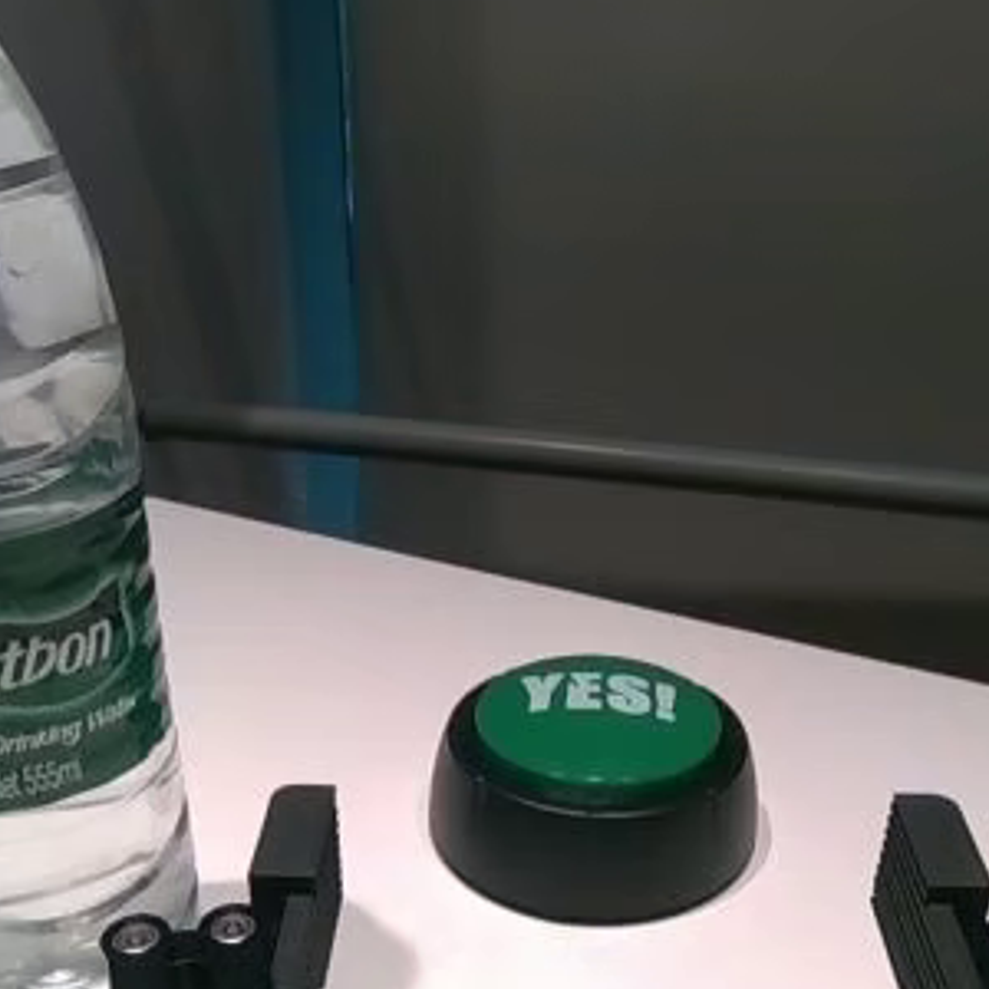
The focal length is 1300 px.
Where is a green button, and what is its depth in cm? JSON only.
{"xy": [578, 720], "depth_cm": 33.1}
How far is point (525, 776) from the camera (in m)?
0.318
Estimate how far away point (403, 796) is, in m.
0.377
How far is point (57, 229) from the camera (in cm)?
20.9
